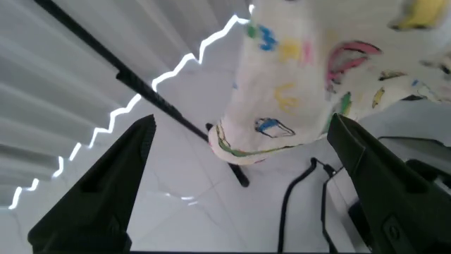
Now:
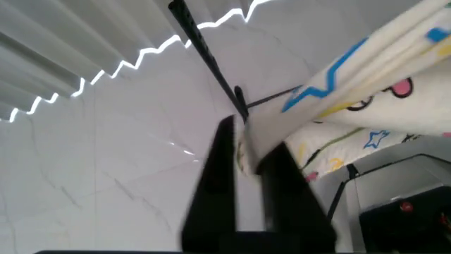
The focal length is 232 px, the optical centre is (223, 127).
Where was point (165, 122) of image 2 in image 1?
[149, 175]
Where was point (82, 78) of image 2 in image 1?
[60, 157]
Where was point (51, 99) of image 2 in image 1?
[32, 186]
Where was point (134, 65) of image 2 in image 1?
[107, 129]
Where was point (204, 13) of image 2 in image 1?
[161, 65]
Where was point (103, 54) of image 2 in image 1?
[75, 128]
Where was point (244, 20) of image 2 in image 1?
[198, 62]
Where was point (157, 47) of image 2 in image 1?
[125, 106]
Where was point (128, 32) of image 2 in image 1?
[94, 102]
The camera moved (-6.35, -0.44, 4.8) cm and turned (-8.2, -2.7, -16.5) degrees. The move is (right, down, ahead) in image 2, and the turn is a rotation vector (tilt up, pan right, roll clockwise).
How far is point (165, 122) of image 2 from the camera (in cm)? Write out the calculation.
Match in image 1: (149, 175)
Lens distortion: small
Without the rotation = (149, 175) rotated by (8.2, 2.7, 16.5) degrees = (156, 120)
Disparity in x = 156 − 165 = -9 px, too small to triangulate
Estimated depth ≈ 129.6 cm
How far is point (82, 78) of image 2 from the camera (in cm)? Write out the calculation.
Match in image 1: (60, 157)
Lens distortion: small
Without the rotation = (60, 157) rotated by (8.2, 2.7, 16.5) degrees = (78, 79)
Disparity in x = 78 − 82 = -4 px, too small to triangulate
Estimated depth ≈ 147.1 cm
